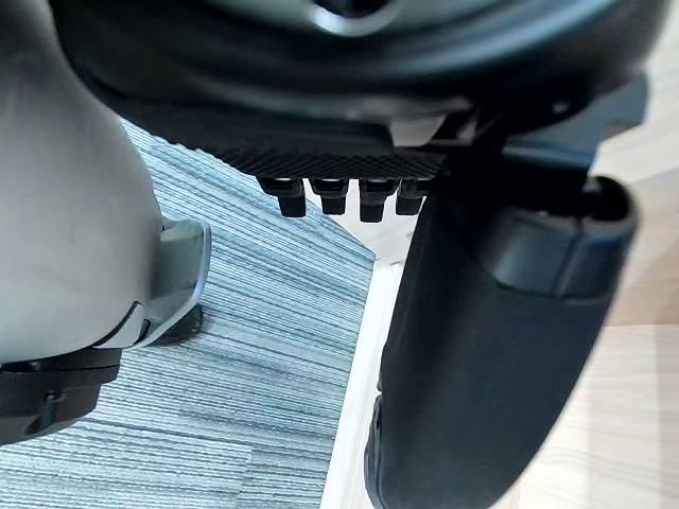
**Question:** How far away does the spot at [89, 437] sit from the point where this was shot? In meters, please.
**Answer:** 0.357

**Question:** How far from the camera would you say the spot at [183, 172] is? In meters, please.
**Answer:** 0.462

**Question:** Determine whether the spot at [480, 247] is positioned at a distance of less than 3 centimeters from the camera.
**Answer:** No.

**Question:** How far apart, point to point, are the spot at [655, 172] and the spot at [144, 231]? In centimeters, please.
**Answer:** 34.6

